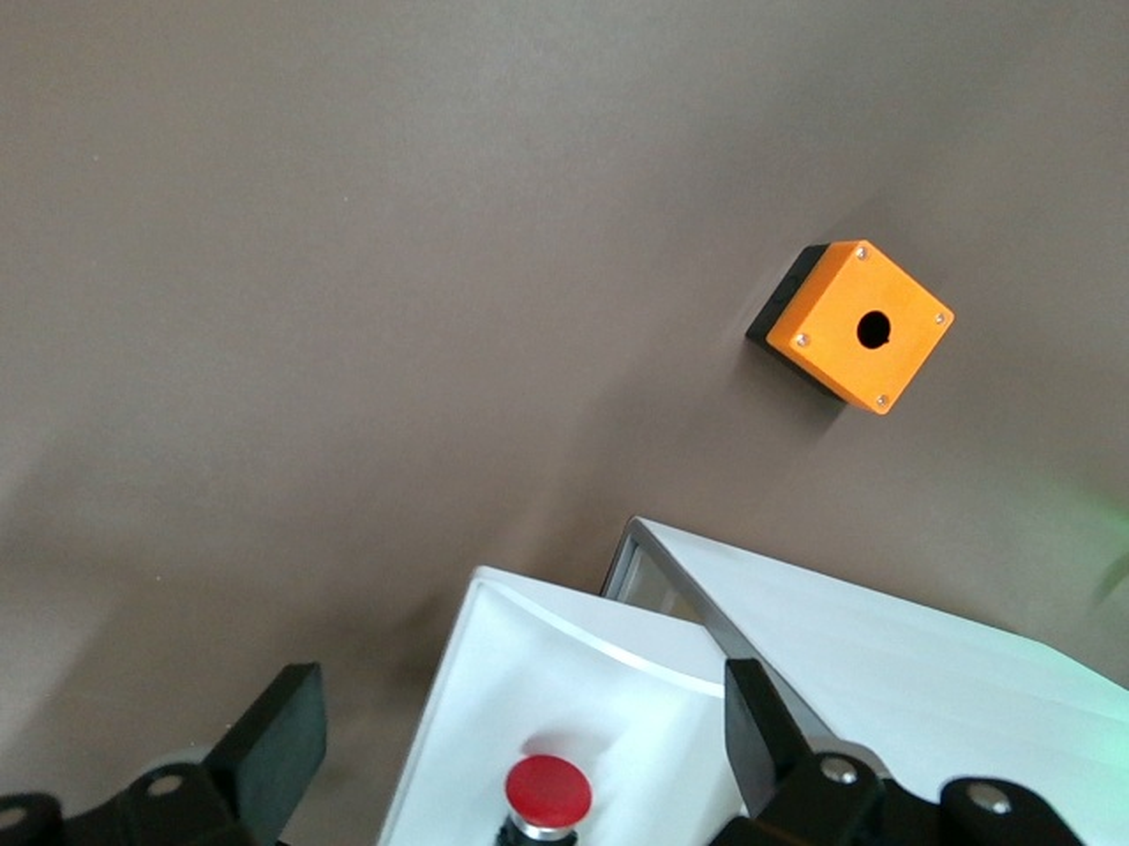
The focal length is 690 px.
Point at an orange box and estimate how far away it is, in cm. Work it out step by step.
Location: (851, 321)
Edge pixels: (785, 273), (919, 368)
Span in pixels = sqrt((919 - 785)^2 + (368 - 273)^2) = 164 px
Physical span: about 9.7 cm
Depth = focal length * physical span / span in pixels = 690 * 9.7 / 164 = 40.8 cm
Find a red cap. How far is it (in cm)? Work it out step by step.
Location: (549, 790)
Edge pixels: (509, 772), (587, 811)
Span in pixels = sqrt((587 - 509)^2 + (811 - 772)^2) = 87 px
Physical span: about 3.7 cm
Depth = focal length * physical span / span in pixels = 690 * 3.7 / 87 = 29.3 cm
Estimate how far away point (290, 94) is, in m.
0.37
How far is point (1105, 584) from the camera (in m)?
0.53
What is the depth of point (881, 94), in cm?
42.1
